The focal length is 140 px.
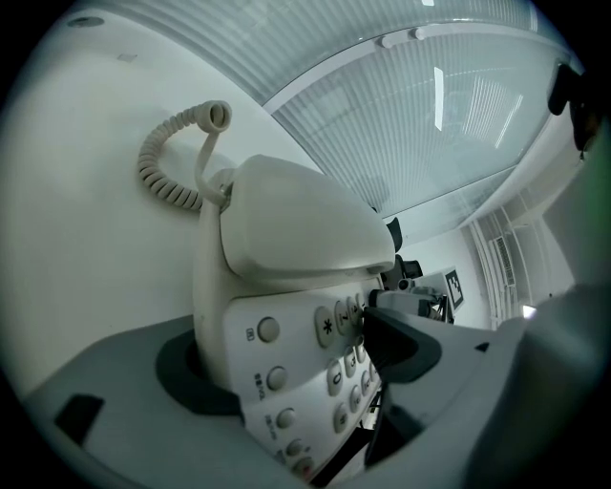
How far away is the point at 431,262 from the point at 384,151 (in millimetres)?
2635

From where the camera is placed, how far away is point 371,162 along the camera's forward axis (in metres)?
0.53

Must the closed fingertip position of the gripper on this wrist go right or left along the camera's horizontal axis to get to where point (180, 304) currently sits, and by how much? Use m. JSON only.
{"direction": "left", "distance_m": 0.091}

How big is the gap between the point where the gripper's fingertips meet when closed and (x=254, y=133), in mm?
265

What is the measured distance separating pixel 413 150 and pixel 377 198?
375mm

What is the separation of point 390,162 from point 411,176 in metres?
0.21

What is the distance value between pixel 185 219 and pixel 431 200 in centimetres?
135.1

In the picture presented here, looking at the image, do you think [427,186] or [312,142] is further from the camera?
[427,186]

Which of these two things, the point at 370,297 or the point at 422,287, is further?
the point at 422,287

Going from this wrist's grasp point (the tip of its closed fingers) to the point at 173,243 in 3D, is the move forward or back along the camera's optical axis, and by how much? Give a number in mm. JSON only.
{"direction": "back", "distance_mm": 31}

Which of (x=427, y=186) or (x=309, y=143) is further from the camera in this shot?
(x=427, y=186)

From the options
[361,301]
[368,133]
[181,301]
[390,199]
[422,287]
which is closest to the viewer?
[181,301]

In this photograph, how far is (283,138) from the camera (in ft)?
0.90

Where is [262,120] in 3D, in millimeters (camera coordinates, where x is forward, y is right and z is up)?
(222, -86, 237)

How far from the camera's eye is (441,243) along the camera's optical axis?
2.08 metres

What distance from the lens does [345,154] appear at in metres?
0.47

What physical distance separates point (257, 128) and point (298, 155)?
0.13m

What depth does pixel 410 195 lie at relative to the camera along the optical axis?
2.664 ft

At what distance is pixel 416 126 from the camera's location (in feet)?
1.15

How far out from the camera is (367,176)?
0.61 m

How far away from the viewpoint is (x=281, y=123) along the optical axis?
31.7 cm

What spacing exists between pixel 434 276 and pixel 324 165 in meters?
0.49

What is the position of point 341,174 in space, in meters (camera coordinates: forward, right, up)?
(0.568, 0.146, 0.293)

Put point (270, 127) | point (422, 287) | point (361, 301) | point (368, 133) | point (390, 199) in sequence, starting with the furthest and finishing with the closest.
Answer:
point (390, 199)
point (368, 133)
point (270, 127)
point (422, 287)
point (361, 301)

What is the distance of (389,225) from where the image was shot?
948mm

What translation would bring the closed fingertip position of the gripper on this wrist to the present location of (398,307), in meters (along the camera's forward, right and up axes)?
(0.016, 0.086, -0.012)

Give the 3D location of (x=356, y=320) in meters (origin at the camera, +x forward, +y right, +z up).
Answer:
(0.096, 0.037, -0.057)
